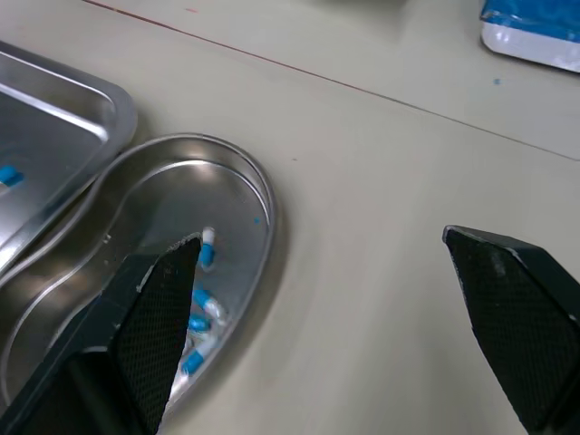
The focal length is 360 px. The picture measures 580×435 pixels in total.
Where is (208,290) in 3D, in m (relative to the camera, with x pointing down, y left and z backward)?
(0.038, 0.043, -0.185)

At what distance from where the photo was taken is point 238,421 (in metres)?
0.155

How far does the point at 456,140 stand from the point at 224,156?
15.6 centimetres

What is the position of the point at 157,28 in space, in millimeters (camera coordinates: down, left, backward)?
(-167, 118, -307)

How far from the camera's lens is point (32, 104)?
0.263 m

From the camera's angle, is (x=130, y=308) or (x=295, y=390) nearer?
(x=130, y=308)

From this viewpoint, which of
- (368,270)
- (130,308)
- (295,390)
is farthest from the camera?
(368,270)

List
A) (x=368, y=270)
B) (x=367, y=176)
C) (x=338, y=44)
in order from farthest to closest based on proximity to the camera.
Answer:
(x=338, y=44), (x=367, y=176), (x=368, y=270)

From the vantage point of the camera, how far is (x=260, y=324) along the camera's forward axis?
0.174 meters

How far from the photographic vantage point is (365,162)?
227mm

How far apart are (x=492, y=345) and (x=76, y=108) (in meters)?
0.285

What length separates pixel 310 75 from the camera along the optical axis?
10.73 inches

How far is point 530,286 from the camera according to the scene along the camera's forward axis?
0.218ft

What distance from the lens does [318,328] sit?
0.573ft

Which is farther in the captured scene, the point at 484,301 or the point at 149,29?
the point at 149,29

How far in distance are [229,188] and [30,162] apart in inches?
5.64

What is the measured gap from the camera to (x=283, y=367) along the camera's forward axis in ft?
0.545

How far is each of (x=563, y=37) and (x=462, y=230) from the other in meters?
0.266

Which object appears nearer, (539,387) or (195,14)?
(539,387)

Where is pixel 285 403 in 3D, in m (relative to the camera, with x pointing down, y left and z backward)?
(0.084, 0.002, -0.158)

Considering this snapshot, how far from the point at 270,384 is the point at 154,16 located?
1.060 feet

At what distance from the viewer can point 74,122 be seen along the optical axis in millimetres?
253

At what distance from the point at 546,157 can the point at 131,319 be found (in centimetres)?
26.7
